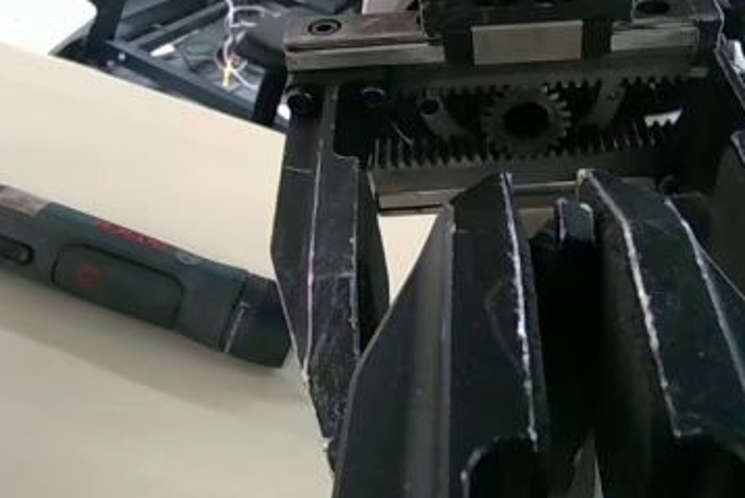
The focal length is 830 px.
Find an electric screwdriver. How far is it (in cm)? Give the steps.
Pixel: (98, 261)
Edge pixels: (101, 305), (129, 230)
Size in pixels = √((129 − 101)² + (305 − 230)²) = 80 px
Actual size ≈ 3.6 cm
Depth = focal length × actual size / size in pixels = 830 × 3.6 / 80 = 37.4 cm
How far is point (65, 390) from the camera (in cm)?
34.1
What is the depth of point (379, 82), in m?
0.141
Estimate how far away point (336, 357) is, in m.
0.092
